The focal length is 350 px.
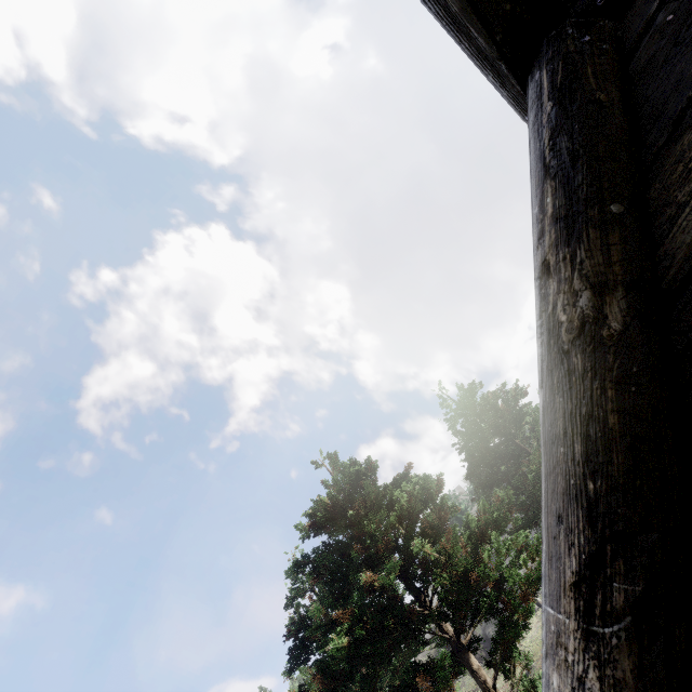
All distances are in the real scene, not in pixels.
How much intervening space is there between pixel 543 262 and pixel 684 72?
819 millimetres

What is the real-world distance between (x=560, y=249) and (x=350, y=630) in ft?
21.3

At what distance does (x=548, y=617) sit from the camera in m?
1.15

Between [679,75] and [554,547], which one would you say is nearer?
[554,547]

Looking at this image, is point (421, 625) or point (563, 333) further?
point (421, 625)

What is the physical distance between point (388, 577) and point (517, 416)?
12.5 meters

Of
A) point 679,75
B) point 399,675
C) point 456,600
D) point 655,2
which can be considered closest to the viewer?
point 679,75

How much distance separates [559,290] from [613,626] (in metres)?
1.04

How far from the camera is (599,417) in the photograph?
1.09 metres

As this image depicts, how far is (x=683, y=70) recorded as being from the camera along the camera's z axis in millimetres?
1290

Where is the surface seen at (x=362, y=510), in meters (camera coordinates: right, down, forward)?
(0.37, 3.62, 7.59)

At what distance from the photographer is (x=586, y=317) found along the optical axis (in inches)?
46.8

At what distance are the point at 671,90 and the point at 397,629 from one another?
765 centimetres

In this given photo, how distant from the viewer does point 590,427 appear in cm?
111

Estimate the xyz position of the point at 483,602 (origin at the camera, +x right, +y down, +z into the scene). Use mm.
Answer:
(2914, 5427, 7312)

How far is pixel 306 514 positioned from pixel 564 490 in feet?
27.4

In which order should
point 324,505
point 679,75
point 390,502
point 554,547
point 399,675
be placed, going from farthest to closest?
point 399,675 > point 390,502 > point 324,505 > point 679,75 > point 554,547

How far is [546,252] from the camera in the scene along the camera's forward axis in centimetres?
140

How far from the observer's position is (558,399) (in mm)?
1223

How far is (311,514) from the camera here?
26.5 ft

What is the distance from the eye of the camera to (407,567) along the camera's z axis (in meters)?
7.70

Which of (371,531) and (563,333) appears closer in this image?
(563,333)

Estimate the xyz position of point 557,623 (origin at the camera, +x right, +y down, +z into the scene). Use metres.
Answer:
(0.67, 0.88, 1.10)
